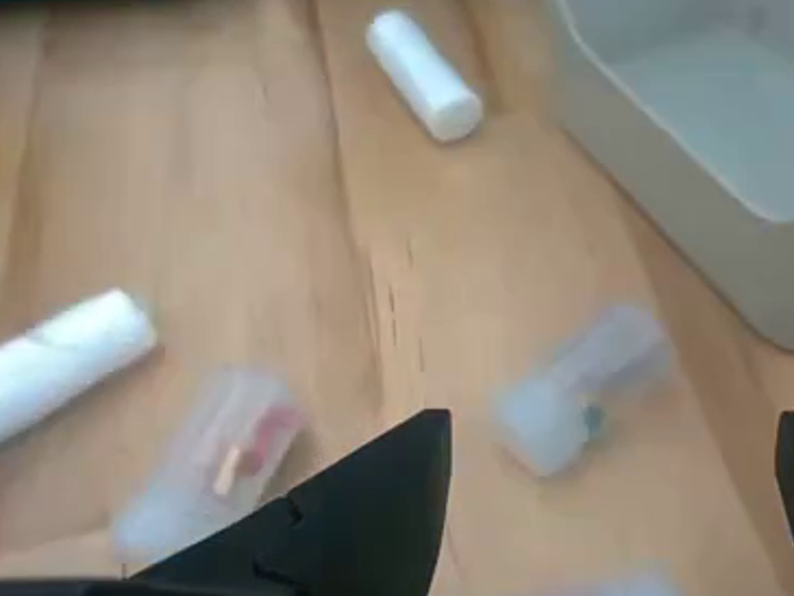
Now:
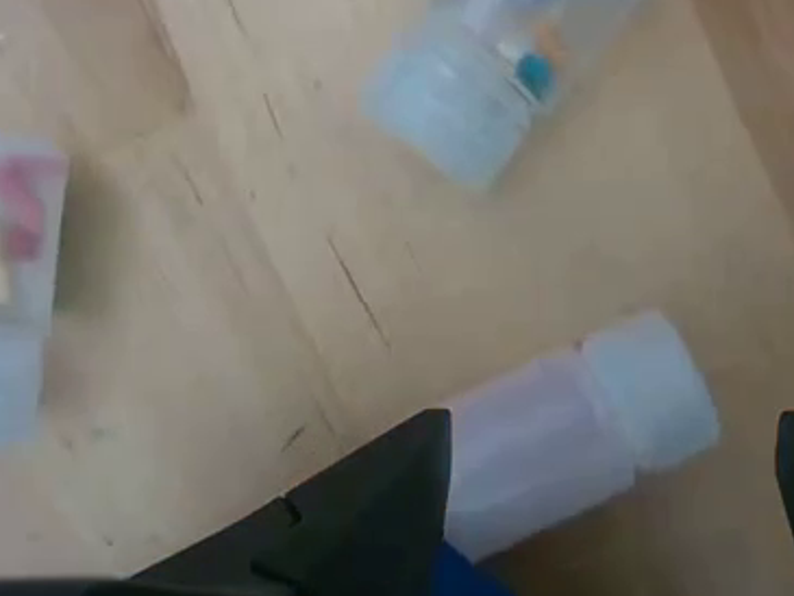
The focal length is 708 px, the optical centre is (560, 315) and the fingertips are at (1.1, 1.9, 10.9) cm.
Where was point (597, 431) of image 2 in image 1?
out of view
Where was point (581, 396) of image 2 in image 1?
out of view
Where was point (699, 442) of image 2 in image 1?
out of view
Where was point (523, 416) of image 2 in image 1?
out of view
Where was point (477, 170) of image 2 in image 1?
[546, 463]
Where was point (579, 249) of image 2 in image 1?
[608, 528]
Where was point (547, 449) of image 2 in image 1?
out of view
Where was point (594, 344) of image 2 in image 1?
[614, 587]
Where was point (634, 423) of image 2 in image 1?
out of view
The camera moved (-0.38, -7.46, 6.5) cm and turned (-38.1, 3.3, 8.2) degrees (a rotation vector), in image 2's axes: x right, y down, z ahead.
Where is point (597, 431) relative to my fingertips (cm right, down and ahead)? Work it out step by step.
In image 1: out of view, so can't triangulate
Depth by eye ≈ 14.5 cm
Right of the camera = (x − centre x) × depth / focal length = (597 − 560) × 14.5 / 708 = 0.8 cm
Down from the camera = (y − centre y) × depth / focal length = (431 − 315) × 14.5 / 708 = 2.4 cm
From the fingertips = (right, down, depth) − fingertips = (0.8, 2.4, 14.5) − (1.1, 1.9, 10.9) = (-0.3, 0.5, 3.6) cm
Between the fingers? no
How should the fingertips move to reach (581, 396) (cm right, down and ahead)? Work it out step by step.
In image 1: out of view, so can't triangulate
Depth by eye ≈ 14.8 cm
Right of the camera = (x − centre x) × depth / focal length = (581 − 560) × 14.8 / 708 = 0.4 cm
Down from the camera = (y − centre y) × depth / focal length = (396 − 315) × 14.8 / 708 = 1.7 cm
From the fingertips = (right, down, depth) − fingertips = (0.4, 1.7, 14.8) − (1.1, 1.9, 10.9) = (-0.7, -0.2, 3.9) cm
Between the fingers? no
